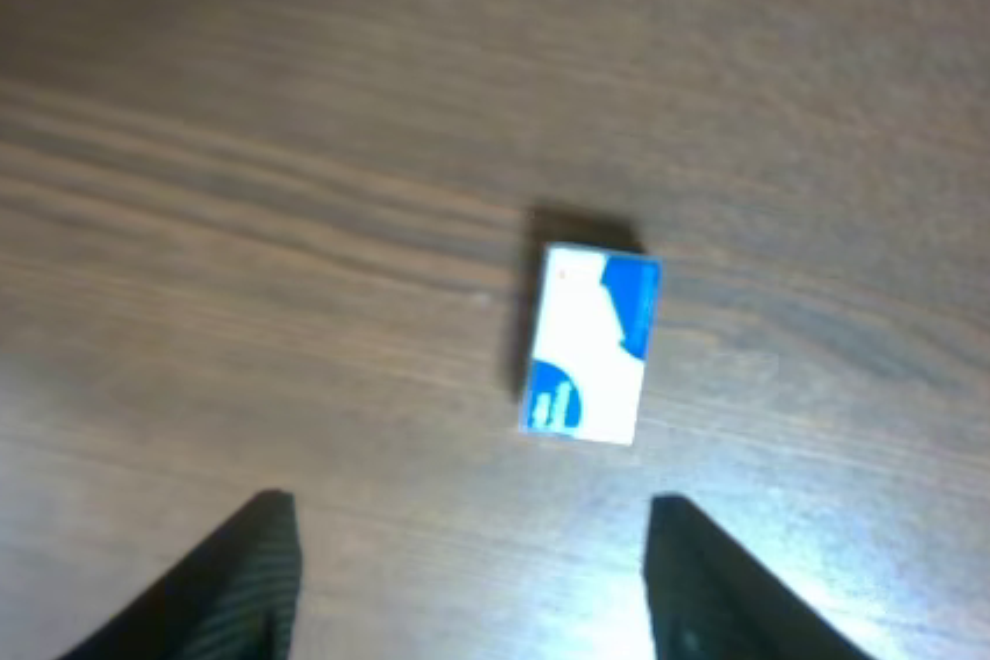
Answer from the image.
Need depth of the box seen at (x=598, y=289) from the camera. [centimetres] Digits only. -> 20.2
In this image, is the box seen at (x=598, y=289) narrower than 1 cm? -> no
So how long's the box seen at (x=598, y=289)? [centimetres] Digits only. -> 5.2
